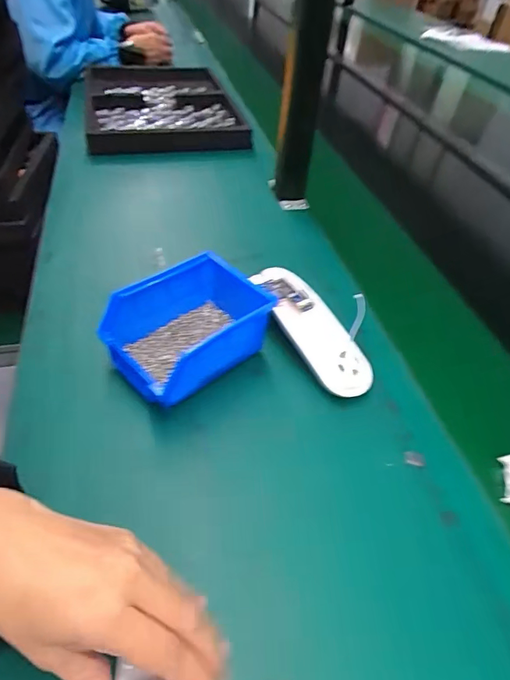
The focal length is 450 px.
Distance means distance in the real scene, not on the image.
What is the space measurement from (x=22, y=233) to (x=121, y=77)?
538 millimetres

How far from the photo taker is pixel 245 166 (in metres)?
0.772

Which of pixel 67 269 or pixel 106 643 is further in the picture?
pixel 67 269

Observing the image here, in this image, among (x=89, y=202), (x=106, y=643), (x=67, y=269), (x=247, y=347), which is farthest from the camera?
(x=89, y=202)

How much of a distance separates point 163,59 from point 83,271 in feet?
2.520

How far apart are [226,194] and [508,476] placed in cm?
55.9

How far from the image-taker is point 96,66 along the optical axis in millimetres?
1007

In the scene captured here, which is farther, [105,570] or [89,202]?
[89,202]

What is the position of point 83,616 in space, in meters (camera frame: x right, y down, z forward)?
(-0.080, 0.129, 0.208)

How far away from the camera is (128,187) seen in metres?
0.704

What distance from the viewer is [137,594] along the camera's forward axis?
0.222 metres

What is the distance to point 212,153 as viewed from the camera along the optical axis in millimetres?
802

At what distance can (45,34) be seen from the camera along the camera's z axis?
940 mm

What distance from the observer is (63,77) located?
3.380ft

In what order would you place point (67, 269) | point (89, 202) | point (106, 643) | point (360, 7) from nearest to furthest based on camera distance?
point (106, 643) < point (67, 269) < point (89, 202) < point (360, 7)

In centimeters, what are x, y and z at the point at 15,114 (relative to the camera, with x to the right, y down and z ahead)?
(-30.5, -28.6, 56.8)

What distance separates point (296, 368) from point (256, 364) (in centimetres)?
4.1

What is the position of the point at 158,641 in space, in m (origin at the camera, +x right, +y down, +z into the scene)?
(-0.047, 0.148, 0.218)

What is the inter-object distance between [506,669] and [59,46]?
1227 millimetres

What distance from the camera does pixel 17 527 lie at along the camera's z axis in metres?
0.236

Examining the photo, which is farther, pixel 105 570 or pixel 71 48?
pixel 71 48

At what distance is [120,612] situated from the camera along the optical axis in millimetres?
213

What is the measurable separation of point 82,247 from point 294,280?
28.6 centimetres
